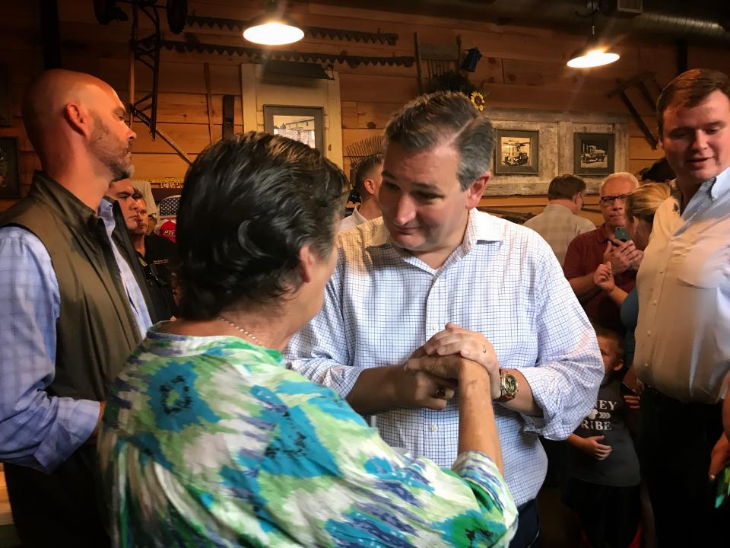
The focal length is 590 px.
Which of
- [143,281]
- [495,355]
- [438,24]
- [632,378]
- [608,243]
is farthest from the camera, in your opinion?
[438,24]

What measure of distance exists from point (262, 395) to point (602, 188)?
382 centimetres

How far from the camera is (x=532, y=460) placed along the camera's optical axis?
4.75 ft

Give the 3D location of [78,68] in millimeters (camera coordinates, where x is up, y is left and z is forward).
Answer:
(1458, 2036, 4199)

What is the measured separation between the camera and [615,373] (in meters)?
2.91

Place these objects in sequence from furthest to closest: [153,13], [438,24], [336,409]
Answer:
[438,24] → [153,13] → [336,409]

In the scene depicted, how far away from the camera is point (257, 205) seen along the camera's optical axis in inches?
33.2

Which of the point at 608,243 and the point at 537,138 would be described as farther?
the point at 537,138

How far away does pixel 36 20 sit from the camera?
4086 millimetres

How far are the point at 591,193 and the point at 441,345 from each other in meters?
5.57

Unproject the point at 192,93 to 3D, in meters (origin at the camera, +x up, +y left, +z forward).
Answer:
(1.40, 1.34, 4.58)

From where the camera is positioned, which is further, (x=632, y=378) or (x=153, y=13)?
(x=153, y=13)

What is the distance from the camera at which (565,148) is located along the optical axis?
6.00 m

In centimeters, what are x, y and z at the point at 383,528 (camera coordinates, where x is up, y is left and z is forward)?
(-32, -2, 74)

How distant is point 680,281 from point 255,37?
9.83ft

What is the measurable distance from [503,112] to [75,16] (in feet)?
12.2

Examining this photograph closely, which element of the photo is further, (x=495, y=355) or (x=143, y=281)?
(x=143, y=281)

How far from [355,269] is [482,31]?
4887 millimetres

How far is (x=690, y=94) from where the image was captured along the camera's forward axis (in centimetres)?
212

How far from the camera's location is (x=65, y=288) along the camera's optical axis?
4.90 feet

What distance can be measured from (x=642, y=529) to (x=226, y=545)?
2625 millimetres

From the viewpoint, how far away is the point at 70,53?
4184 mm

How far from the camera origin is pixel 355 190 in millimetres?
4242
